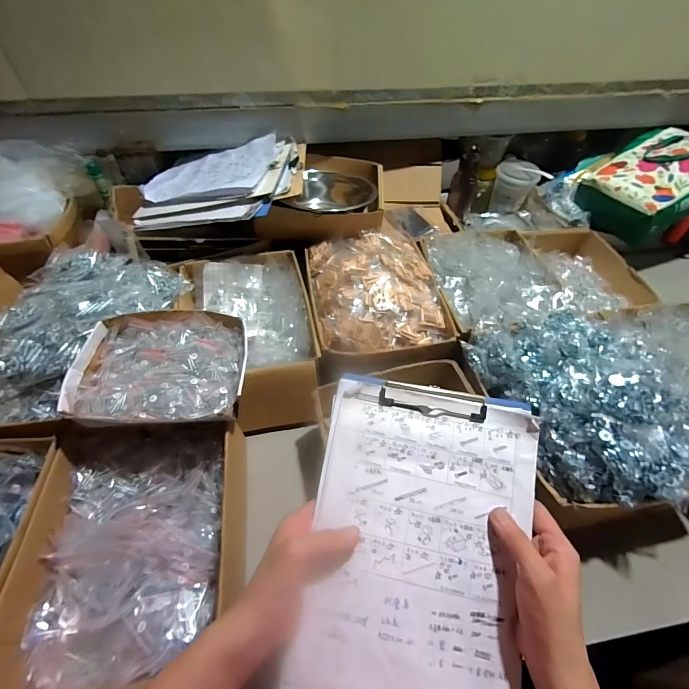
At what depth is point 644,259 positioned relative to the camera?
41.80 inches

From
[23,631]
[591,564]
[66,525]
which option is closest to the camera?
[23,631]

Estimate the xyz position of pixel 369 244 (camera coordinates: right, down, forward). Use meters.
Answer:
(0.055, -0.217, 0.760)

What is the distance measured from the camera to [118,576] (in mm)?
451

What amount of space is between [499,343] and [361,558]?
0.390 meters

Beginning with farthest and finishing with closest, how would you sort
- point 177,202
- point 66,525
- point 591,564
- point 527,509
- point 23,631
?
point 177,202
point 591,564
point 66,525
point 23,631
point 527,509

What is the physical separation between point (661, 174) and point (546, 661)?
1051 mm

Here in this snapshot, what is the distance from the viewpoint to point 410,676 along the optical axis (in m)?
0.316

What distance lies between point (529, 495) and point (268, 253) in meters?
0.653

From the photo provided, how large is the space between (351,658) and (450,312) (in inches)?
21.48

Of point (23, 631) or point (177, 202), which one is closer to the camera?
point (23, 631)

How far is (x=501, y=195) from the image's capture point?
101.0cm

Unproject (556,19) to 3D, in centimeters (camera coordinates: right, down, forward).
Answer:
(44.3, -67.9, 73.2)

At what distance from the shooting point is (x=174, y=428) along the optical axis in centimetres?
56.7

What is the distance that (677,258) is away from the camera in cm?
101.8

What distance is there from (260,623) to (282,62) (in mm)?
921

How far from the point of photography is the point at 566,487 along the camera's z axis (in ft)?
1.606

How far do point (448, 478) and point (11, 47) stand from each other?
1049mm

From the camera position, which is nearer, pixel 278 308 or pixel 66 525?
pixel 66 525

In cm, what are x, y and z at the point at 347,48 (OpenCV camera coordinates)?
(0.7, -60.8, 71.9)

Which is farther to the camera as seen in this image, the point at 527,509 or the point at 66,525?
the point at 66,525

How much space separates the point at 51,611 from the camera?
433mm

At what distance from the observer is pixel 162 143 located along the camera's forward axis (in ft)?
2.651
